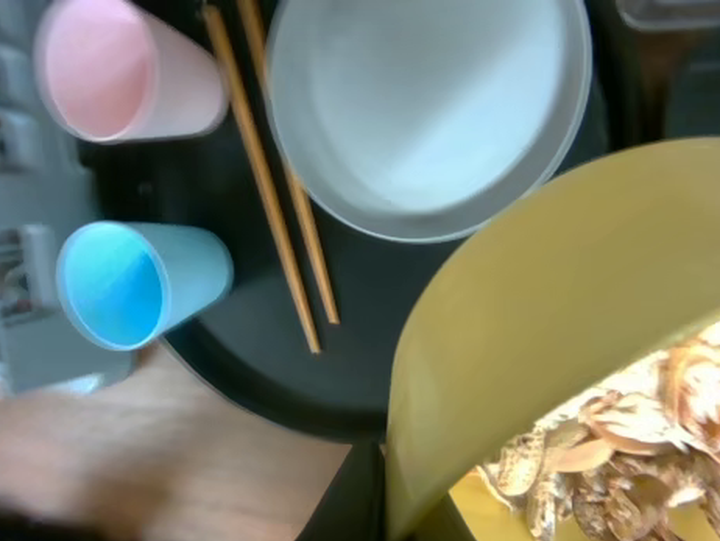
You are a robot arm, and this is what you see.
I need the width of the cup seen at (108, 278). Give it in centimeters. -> About 7.2 centimeters.
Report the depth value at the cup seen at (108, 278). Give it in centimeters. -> About 32.6 centimeters from the camera.
